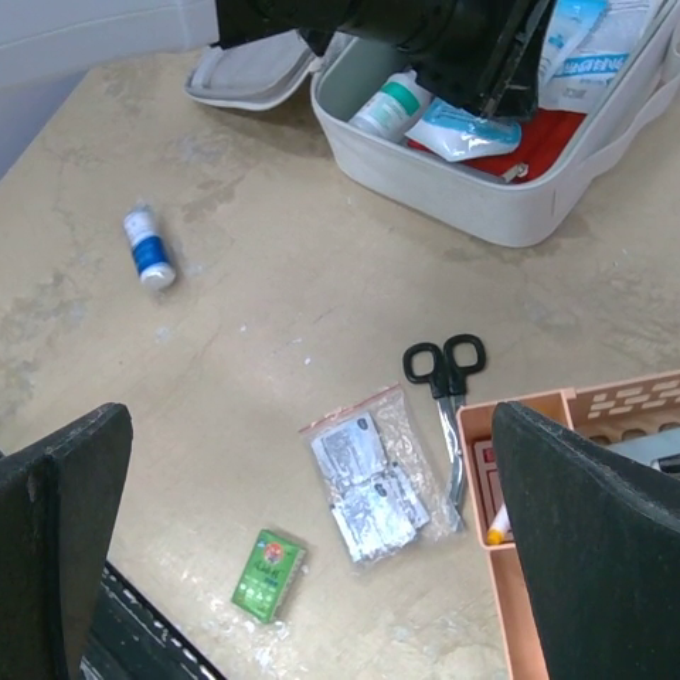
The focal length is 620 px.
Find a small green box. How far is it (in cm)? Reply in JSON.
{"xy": [274, 560], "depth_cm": 45.0}
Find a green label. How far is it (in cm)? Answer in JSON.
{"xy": [391, 88], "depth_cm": 52.8}
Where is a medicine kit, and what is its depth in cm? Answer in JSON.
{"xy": [245, 77], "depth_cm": 57.6}
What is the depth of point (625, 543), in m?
0.086
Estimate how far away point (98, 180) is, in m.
0.680
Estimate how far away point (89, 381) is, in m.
0.585
